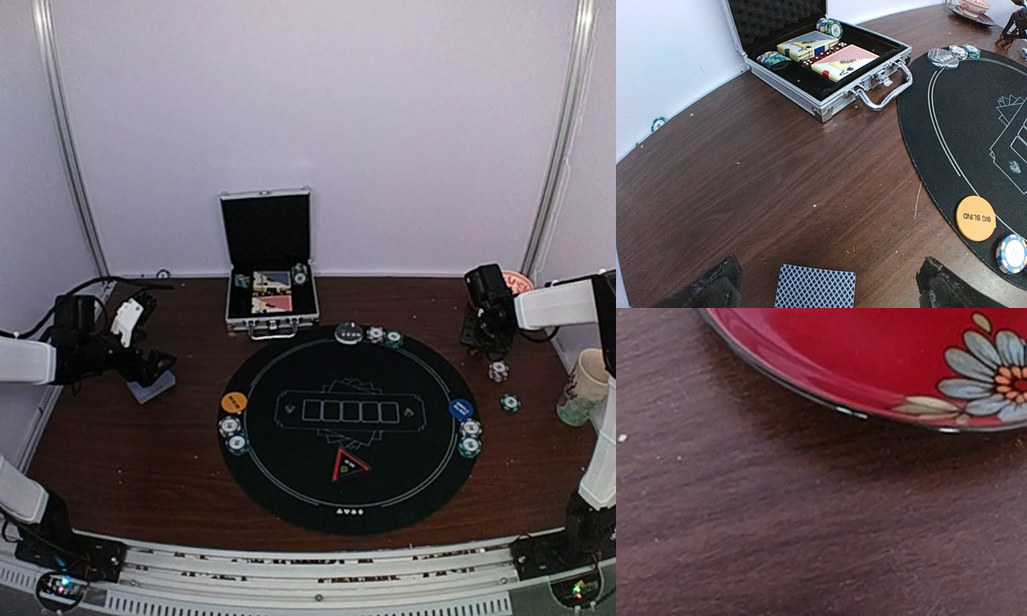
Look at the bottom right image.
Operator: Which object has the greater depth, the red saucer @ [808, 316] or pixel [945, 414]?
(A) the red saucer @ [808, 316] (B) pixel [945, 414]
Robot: A
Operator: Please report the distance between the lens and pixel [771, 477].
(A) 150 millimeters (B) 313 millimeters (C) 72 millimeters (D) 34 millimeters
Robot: A
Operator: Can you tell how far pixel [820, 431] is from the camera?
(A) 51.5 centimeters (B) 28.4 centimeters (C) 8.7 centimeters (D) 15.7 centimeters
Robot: D
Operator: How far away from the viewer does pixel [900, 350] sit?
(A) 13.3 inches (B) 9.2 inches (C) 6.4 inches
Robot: C
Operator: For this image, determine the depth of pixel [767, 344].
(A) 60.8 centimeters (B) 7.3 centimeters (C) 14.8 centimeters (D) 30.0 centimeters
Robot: C
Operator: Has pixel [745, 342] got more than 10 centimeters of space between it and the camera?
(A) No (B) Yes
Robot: B
